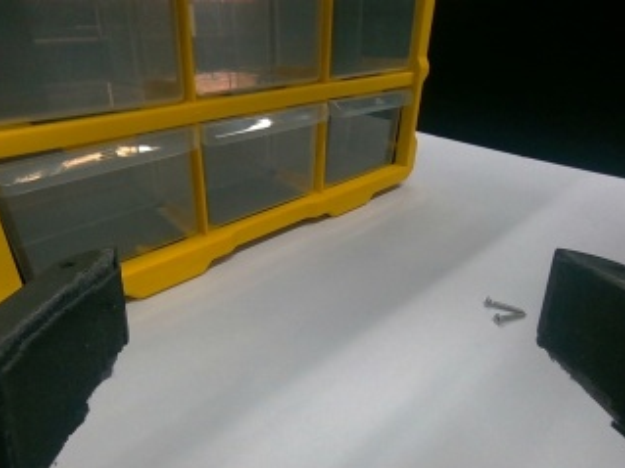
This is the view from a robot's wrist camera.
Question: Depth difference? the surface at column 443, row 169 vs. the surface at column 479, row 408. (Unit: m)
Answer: 0.302 meters

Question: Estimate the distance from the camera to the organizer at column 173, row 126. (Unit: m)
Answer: 0.258 meters

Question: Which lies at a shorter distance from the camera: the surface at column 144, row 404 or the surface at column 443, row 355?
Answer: the surface at column 144, row 404

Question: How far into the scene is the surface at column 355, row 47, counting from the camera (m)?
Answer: 0.355 meters

